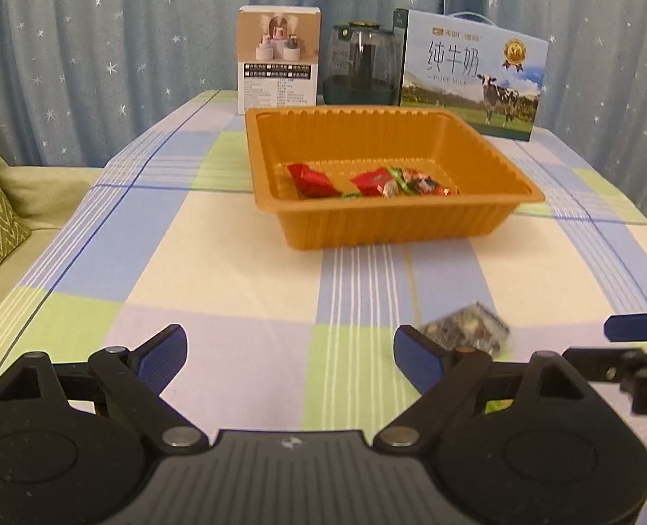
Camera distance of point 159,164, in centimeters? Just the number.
43.0
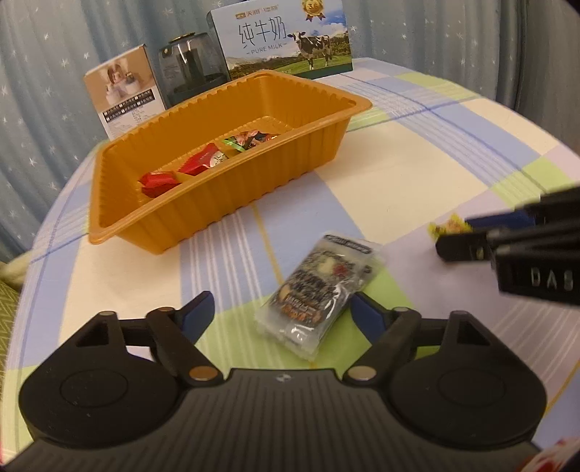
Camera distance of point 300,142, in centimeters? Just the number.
22.5
